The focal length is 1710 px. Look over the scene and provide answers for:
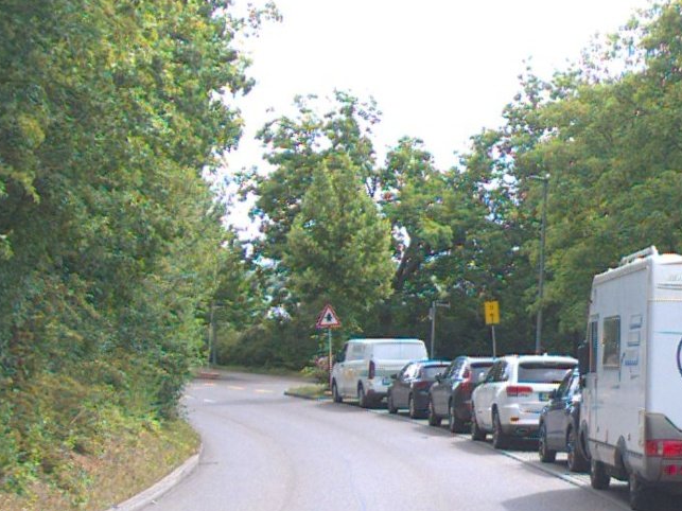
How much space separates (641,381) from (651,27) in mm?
28222

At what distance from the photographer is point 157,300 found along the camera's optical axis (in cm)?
3248

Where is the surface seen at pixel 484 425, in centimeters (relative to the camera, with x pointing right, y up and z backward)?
(290, -331, -3502)

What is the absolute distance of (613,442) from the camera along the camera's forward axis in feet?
67.2

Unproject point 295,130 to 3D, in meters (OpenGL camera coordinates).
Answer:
(-1.87, 5.12, -75.83)

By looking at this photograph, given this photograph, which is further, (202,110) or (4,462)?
(202,110)

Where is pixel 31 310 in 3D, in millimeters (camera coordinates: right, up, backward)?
(-3176, -559, -18397)

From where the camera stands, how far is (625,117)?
46.8 meters

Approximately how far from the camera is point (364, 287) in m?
59.1

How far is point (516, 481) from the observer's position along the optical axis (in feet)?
81.4

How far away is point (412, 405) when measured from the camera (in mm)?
45385

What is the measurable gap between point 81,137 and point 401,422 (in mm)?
26887

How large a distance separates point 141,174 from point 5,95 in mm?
4732

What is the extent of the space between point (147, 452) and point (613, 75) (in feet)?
103

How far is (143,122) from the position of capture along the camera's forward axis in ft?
59.8

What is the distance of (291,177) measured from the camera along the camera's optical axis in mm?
75114

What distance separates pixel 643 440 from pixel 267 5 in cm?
931

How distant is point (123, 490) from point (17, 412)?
7.41 feet

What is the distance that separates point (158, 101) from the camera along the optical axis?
759 inches
